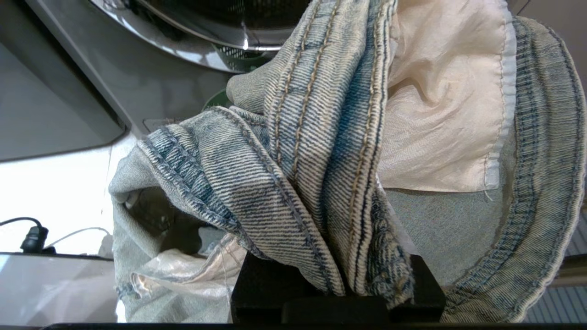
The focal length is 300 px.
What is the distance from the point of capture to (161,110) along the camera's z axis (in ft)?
2.012

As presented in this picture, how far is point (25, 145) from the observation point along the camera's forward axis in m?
0.678

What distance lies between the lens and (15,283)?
0.412 metres

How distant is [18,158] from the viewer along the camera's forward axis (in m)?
0.719

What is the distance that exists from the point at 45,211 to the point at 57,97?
294 millimetres

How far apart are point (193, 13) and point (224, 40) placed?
0.055m

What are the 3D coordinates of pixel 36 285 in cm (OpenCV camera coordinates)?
(-36.5, 17.0, 41.2)

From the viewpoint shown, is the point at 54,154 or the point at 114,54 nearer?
the point at 114,54

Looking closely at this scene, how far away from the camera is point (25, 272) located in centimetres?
41.7

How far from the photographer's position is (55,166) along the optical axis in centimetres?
73.9

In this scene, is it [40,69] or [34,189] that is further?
[34,189]

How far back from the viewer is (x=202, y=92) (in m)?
0.570

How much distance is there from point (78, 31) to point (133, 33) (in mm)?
81

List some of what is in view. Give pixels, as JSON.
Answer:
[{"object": "jeans", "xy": [293, 151]}]

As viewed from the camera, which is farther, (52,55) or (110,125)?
(110,125)

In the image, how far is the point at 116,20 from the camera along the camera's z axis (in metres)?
0.408

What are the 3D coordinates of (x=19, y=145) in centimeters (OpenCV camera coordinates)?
(-63.2, -4.6, 66.9)

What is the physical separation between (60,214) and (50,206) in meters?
0.035
